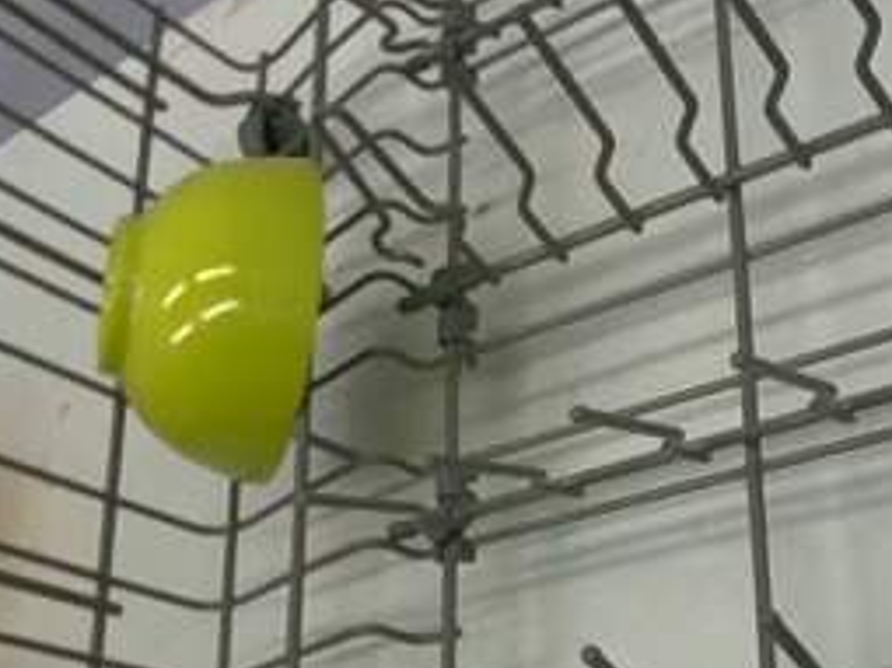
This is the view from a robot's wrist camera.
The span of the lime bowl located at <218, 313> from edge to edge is 6.9 centimeters.
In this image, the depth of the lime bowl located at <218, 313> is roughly 42.0 centimeters.
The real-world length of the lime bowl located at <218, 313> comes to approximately 9.8 centimeters.
